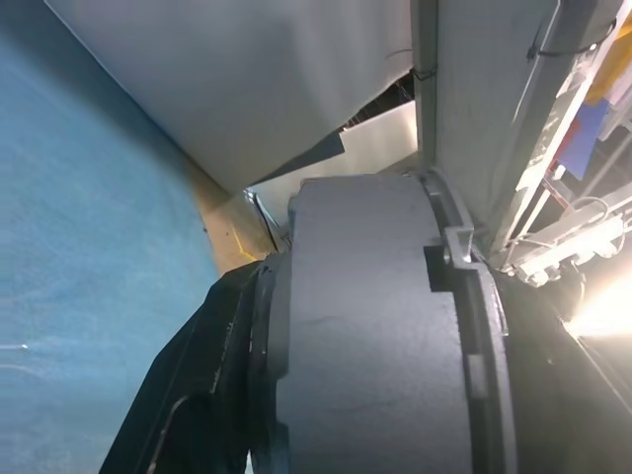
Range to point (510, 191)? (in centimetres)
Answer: 54.9 cm
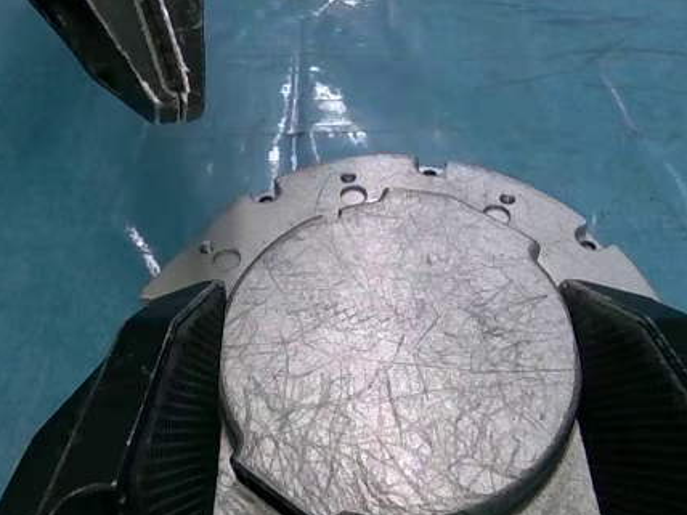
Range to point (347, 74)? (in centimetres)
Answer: 19.7 cm
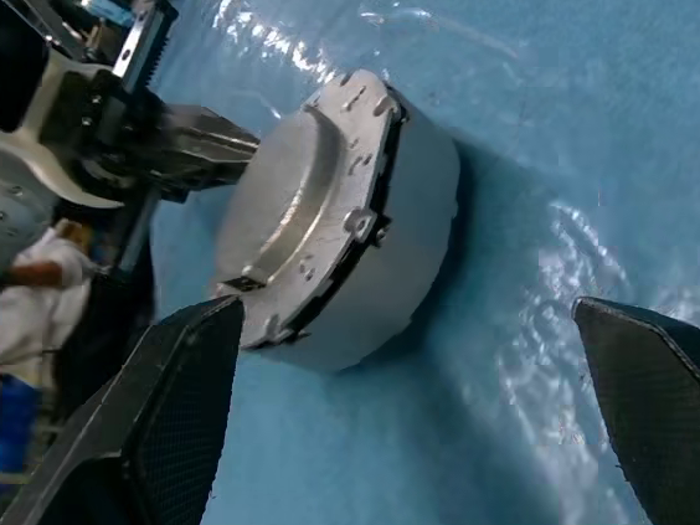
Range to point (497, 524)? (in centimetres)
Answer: 10.1 cm
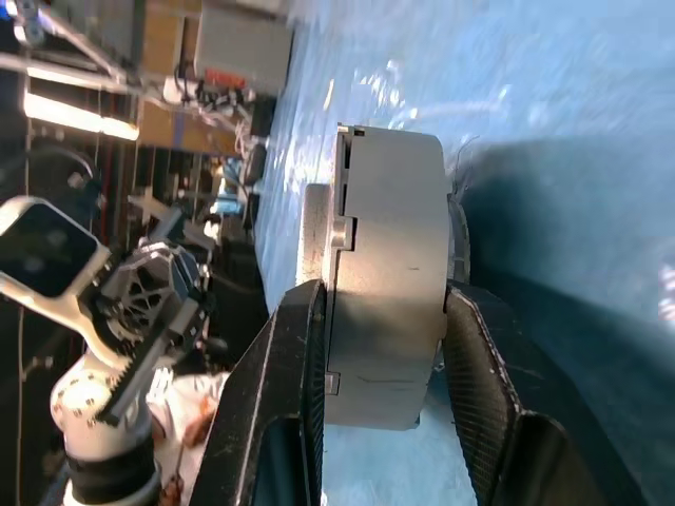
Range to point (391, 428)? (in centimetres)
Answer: 10.2 cm
